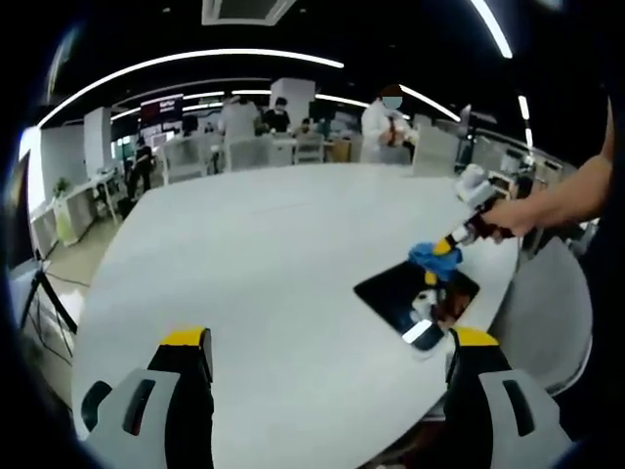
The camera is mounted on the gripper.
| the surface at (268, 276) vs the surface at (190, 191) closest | the surface at (268, 276) |
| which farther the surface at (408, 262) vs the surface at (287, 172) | the surface at (287, 172) |
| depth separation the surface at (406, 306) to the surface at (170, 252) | 4in |
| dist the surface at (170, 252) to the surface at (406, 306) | 20in |
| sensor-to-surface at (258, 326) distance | 10in |
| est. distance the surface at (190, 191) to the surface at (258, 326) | 31in |
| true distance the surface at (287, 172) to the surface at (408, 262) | 34in |
